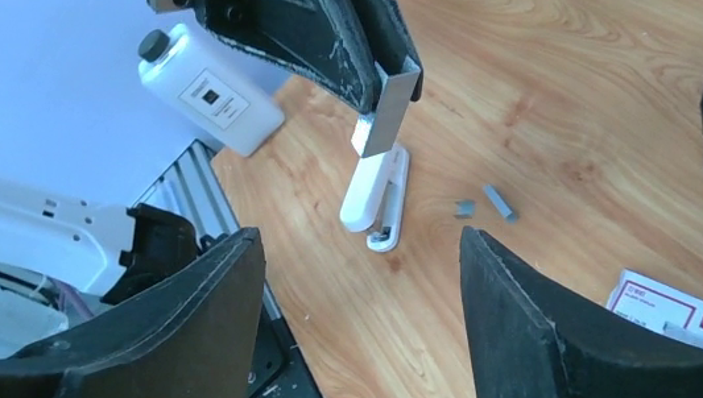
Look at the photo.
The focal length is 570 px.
Along the camera's viewing axis, point <488, 256> is 11.5 cm out.
From where the picture was taken, point <203, 175> is about 74.9 cm away.
Point <529, 309> has a depth from the camera of 8.8 cm.
Seen from the camera, point <336, 258> lies at a depth of 53.7 cm.
In camera coordinates, point <537, 336> has a depth of 7.9 cm.
The segment joining point <537, 336> and point <90, 258> has a length of 42.2 cm.
